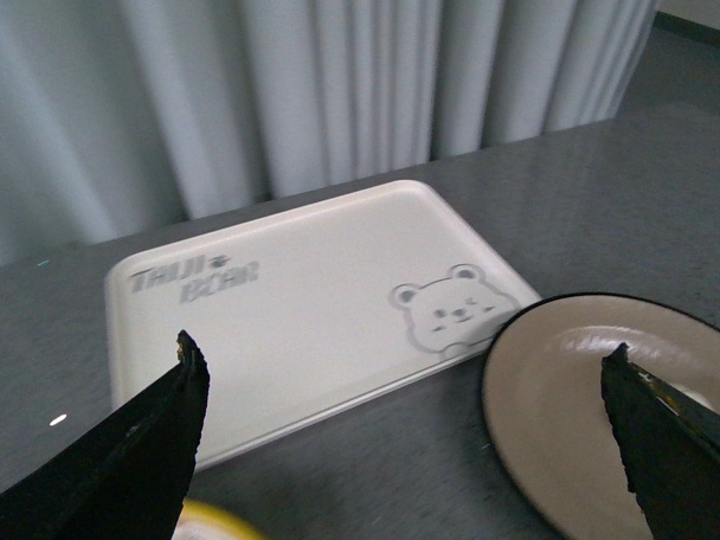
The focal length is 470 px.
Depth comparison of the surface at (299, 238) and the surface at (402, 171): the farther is the surface at (402, 171).
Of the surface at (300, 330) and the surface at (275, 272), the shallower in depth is the surface at (300, 330).
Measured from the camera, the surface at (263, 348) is 16.7 inches away.
